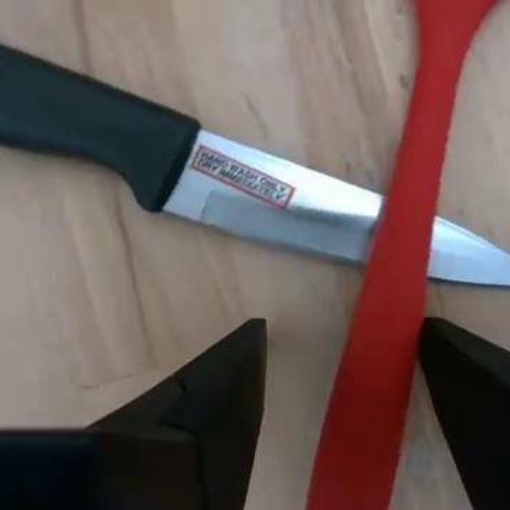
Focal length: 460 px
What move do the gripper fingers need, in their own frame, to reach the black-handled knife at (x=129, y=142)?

4.7 cm to the left; 4.5 cm up; 0.3 cm forward

